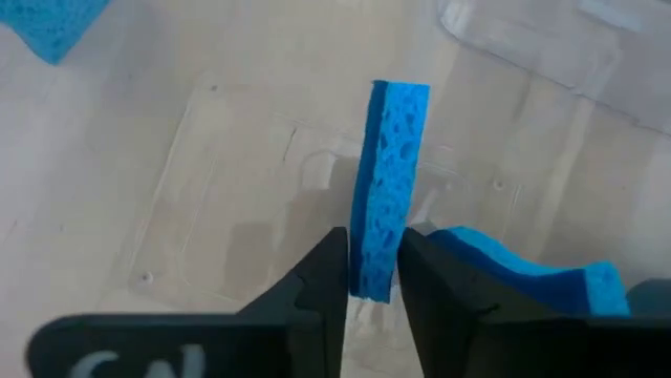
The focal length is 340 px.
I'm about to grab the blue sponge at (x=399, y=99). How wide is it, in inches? Just about 0.6 inches.
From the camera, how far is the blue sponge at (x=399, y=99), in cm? The blue sponge at (x=399, y=99) sits about 8.5 centimetres away.
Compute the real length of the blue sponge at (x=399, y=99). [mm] It measures roughly 56 millimetres.
